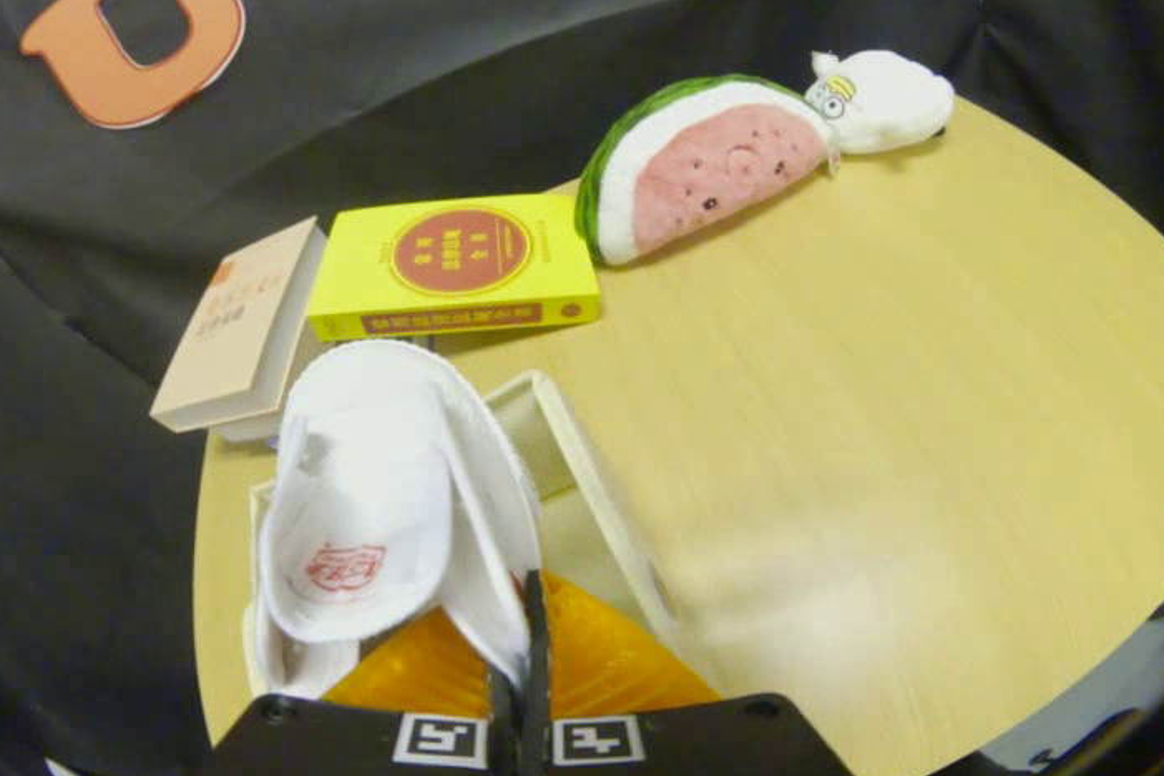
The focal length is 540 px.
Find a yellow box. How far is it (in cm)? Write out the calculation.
Position in the image: (435, 265)
Endpoints: (318, 275), (590, 256)
Size in the image = sqrt((590 - 318)^2 + (275 - 256)^2) = 273 px
Physical size ≈ 25.5 cm
Depth = focal length * physical size / size in the image = 540 * 25.5 / 273 = 50.4 cm
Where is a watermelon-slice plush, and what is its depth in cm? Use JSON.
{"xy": [716, 143], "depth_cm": 43.9}
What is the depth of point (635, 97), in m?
0.661
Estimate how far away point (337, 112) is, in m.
0.587
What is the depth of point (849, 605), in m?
0.246
